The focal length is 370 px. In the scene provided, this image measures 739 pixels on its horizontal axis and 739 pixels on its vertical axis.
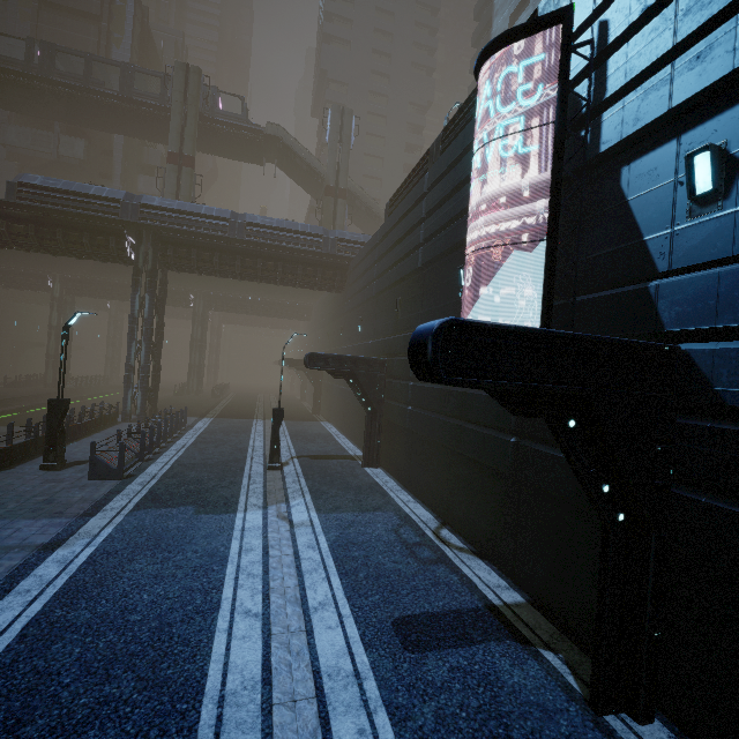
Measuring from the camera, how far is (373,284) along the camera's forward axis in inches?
774

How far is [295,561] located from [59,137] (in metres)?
52.5

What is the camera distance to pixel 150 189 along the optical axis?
154 ft

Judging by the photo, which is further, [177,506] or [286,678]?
[177,506]

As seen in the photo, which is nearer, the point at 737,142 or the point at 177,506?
the point at 737,142

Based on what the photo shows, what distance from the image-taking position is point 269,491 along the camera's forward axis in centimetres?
1246

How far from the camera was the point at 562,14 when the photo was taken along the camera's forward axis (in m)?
6.82

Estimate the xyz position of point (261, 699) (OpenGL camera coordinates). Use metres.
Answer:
(-1.40, -4.27, -4.78)

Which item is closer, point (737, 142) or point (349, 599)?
point (737, 142)

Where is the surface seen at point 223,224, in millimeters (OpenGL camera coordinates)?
(-9271, 9198, -23453)

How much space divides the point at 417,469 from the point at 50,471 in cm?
1278

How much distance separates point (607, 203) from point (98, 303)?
206ft

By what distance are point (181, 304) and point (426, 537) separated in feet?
134

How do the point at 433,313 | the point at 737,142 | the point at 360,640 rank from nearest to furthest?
the point at 737,142
the point at 360,640
the point at 433,313

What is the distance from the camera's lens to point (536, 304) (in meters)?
8.21

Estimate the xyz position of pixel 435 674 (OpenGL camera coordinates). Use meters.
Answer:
(0.96, -4.42, -5.34)

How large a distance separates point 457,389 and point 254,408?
28366 mm

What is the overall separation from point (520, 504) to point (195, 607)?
258 inches

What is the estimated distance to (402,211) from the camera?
16047 millimetres

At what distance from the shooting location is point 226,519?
10.1m

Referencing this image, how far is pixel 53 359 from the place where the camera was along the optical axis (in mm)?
38562

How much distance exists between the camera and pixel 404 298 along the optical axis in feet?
51.2

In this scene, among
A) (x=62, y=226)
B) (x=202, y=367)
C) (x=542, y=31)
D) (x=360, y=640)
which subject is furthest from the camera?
(x=202, y=367)
